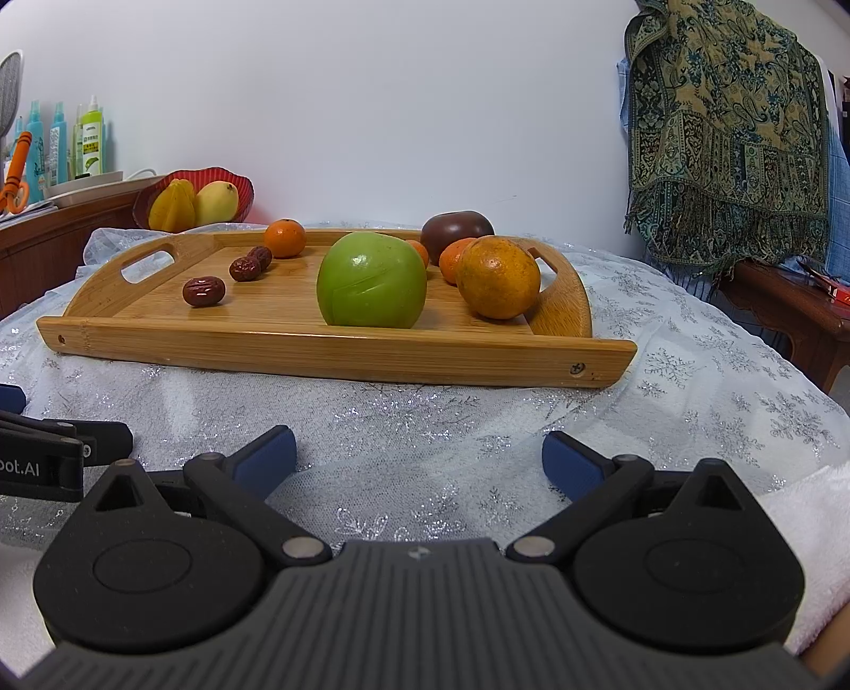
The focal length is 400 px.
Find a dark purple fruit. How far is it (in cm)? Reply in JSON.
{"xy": [205, 291], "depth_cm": 24.2}
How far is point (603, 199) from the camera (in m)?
0.688
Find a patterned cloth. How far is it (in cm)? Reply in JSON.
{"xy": [718, 135], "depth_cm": 50.9}
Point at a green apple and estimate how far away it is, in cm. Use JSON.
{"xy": [370, 281], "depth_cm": 18.5}
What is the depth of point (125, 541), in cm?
4.7
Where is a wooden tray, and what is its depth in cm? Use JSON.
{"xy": [266, 327], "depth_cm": 18.3}
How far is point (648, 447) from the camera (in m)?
0.155
